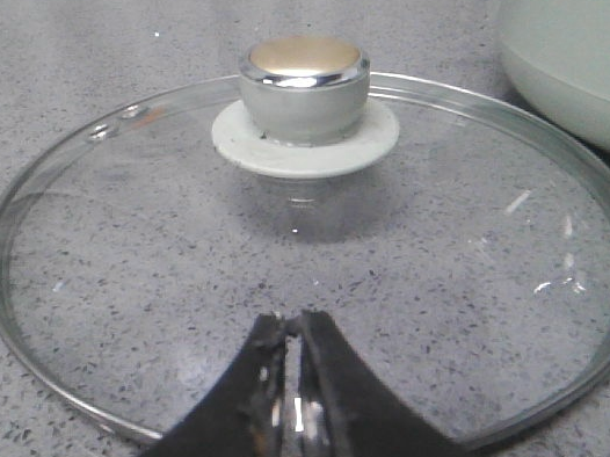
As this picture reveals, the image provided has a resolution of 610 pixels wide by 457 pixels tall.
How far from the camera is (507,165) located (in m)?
0.26

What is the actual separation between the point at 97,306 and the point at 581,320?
0.512ft

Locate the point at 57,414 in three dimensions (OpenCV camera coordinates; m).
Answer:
(-0.068, 0.051, 0.157)

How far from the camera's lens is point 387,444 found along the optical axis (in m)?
0.07

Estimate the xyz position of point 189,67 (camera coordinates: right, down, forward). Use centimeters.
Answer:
(-7.5, -10.5, 37.0)

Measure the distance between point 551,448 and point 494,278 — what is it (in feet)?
0.21

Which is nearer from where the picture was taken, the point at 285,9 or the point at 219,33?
the point at 219,33

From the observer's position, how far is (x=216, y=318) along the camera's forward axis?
18.5 cm

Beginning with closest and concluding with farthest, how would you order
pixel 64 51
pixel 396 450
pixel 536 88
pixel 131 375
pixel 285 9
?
pixel 396 450, pixel 131 375, pixel 536 88, pixel 64 51, pixel 285 9

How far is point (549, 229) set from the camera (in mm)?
223

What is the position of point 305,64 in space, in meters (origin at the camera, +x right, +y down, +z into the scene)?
(0.000, -0.056, 0.194)

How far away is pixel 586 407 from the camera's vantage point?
6.22 inches

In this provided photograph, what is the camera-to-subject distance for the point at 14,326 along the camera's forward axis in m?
0.18

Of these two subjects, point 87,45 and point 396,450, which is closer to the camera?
point 396,450

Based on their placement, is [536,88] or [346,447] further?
[536,88]

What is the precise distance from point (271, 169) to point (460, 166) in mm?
107

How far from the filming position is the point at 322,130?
0.656ft

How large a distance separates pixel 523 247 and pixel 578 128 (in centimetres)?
7.2

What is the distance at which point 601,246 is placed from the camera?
21.4cm

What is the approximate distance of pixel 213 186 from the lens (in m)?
0.25

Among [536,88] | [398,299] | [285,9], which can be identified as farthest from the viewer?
[285,9]

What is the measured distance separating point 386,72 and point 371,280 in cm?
19.3

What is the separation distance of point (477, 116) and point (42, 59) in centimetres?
28.6
